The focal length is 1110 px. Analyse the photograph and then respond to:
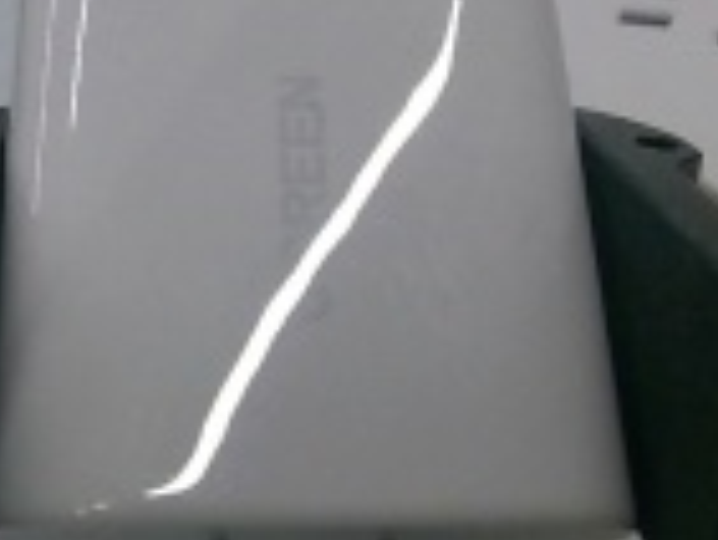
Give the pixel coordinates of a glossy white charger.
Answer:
[287,252]

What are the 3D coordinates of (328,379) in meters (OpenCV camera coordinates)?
(-0.003, 0.008, 0.083)

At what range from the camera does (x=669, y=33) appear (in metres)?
0.174

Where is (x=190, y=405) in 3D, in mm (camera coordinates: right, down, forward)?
(-13, 10, 81)

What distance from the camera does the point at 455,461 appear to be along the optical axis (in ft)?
0.278

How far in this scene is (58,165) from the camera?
90mm

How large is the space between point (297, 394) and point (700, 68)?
0.109 meters

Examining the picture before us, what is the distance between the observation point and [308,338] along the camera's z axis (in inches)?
3.29

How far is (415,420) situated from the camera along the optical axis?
0.084 metres

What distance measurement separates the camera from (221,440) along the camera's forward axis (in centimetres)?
8.1

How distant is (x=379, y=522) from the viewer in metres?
0.084

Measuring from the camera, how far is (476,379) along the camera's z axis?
85 millimetres
